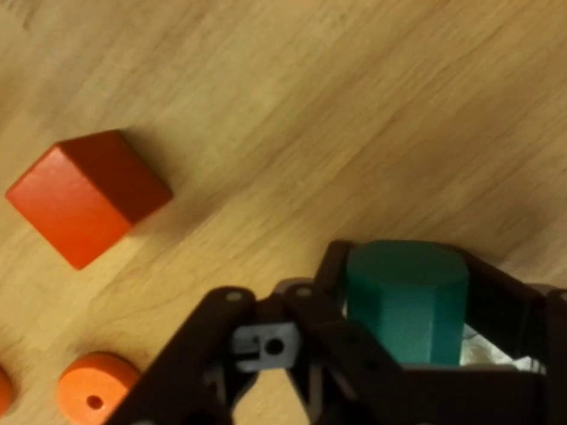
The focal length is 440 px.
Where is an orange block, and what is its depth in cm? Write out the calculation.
Pixel: (87, 198)
Edges: (41, 234), (135, 151)
Apparent size = √((135 - 41)² + (234 - 151)²) = 125 px
Real size ≈ 4.1 cm
Distance from the camera = focal length × real size / apparent size = 440 × 4.1 / 125 = 14.4 cm
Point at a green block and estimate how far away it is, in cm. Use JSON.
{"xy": [408, 300], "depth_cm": 12.9}
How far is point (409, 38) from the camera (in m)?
0.138
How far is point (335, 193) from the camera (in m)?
0.157
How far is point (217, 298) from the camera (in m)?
0.117
